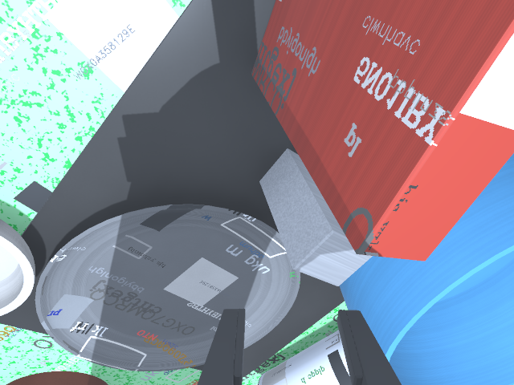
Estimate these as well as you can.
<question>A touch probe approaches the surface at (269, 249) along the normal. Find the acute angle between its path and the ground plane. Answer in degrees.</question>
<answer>Around 69 degrees.</answer>
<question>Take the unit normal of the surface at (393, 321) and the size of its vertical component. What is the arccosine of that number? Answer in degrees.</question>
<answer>Around 90 degrees.</answer>
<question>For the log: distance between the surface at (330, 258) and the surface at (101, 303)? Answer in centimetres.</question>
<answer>Around 16.5 centimeters.</answer>
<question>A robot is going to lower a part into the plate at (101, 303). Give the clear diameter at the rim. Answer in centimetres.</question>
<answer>Around 16.3 centimeters.</answer>
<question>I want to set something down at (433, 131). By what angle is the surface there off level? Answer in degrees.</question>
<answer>Around 89 degrees.</answer>
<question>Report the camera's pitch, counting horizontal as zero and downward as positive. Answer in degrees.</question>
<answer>Around 51 degrees.</answer>
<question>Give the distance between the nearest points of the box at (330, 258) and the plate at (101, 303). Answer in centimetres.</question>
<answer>Around 1.5 centimeters.</answer>
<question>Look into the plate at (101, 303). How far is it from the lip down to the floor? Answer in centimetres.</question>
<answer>Around 1.1 centimeters.</answer>
